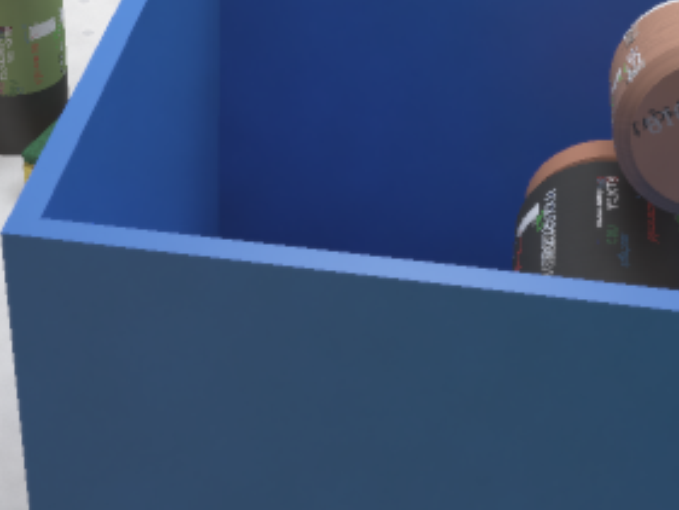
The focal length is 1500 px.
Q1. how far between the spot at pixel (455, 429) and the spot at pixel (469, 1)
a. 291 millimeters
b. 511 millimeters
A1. a

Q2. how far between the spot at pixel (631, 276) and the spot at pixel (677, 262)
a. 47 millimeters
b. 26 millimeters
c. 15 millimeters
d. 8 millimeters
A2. b

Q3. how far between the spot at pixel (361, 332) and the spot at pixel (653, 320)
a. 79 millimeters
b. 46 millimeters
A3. a

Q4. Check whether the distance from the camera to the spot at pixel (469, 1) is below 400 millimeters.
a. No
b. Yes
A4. a

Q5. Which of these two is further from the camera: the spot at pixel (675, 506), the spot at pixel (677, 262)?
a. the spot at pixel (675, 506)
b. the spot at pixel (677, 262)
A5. b

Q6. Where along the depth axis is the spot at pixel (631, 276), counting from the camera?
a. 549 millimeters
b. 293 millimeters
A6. a

